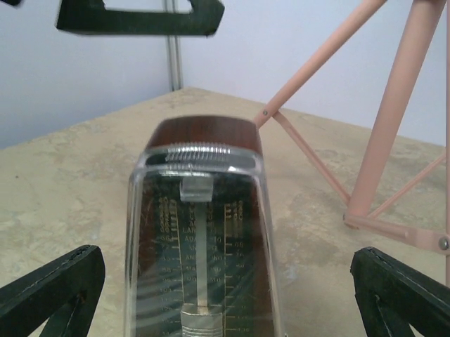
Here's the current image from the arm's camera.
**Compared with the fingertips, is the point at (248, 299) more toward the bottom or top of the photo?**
bottom

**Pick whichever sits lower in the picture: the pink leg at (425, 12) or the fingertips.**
the fingertips

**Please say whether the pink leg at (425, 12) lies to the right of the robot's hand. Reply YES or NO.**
YES

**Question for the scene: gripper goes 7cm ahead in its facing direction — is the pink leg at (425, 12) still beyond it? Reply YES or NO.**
YES

